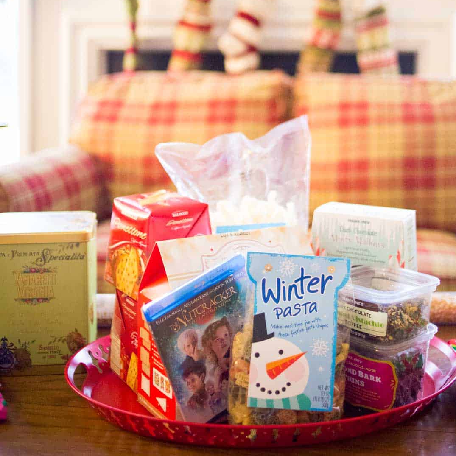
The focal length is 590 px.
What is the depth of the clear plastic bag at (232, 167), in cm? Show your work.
Opposite edges: (156, 156), (310, 156)
True size: about 22.2 cm
Apparent size = 310 - 156 = 154 px
Depth = focal length * true size / apparent size = 590 * 22.2 / 154 = 85.1 cm
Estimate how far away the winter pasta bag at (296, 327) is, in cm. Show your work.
Opposite edges: (289, 254), (289, 424)
True size: about 15.0 cm
Apparent size = 424 - 254 = 170 px
Depth = focal length * true size / apparent size = 590 * 15.0 / 170 = 52.1 cm
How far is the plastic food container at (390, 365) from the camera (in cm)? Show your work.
Opposite edges: (345, 366), (426, 366)
True size: about 7.7 cm
Apparent size = 426 - 345 = 81 px
Depth = focal length * true size / apparent size = 590 * 7.7 / 81 = 56.1 cm
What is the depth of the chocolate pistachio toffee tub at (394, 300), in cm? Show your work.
Opposite edges: (338, 304), (431, 304)
True size: about 8.9 cm
Apparent size = 431 - 338 = 93 px
Depth = focal length * true size / apparent size = 590 * 8.9 / 93 = 56.5 cm
